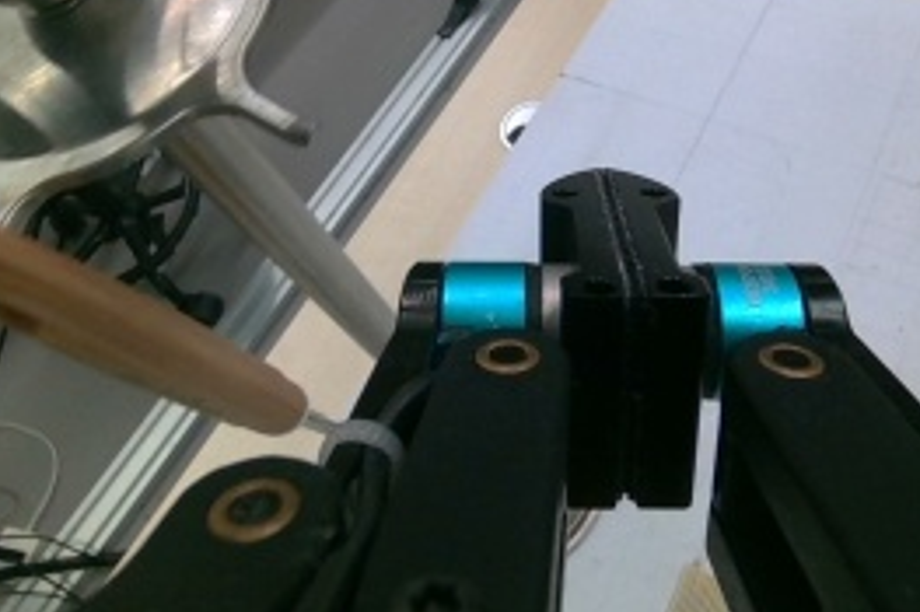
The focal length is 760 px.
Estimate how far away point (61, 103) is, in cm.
14.4
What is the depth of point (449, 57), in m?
1.541
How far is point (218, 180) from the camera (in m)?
0.200
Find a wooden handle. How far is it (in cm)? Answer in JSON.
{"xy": [61, 302], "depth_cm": 13.8}
